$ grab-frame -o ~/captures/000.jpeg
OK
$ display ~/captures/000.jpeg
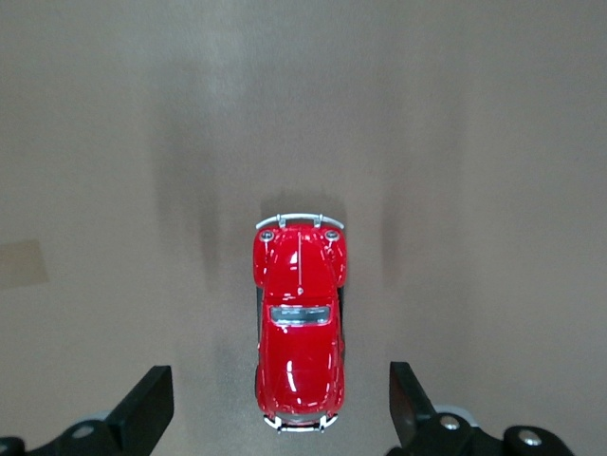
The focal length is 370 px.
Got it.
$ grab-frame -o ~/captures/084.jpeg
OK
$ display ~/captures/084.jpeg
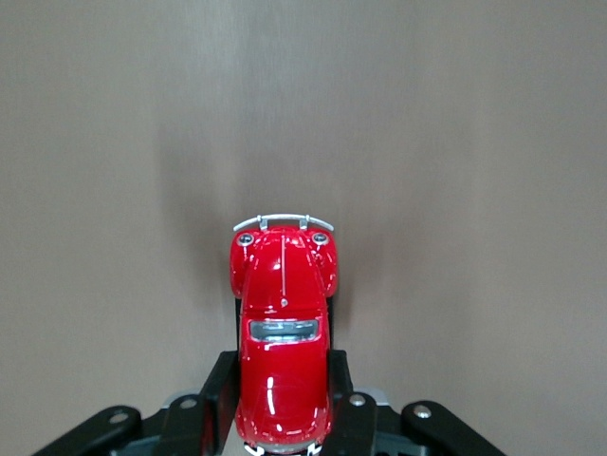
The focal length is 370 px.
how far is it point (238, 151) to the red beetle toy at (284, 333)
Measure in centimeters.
roughly 8 centimeters
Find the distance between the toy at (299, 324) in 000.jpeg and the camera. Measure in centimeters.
roughly 16 centimeters
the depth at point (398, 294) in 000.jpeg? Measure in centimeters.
roughly 20 centimeters
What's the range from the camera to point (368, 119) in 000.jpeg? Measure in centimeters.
roughly 18 centimeters
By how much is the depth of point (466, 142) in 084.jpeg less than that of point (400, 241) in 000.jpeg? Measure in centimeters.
3 centimeters
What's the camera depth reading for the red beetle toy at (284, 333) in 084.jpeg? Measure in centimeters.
roughly 14 centimeters
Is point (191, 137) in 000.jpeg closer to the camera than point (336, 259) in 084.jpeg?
no
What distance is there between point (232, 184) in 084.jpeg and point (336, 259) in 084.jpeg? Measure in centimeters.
roughly 6 centimeters
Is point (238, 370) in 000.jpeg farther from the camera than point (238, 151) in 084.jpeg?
yes
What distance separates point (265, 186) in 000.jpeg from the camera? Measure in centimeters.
roughly 18 centimeters
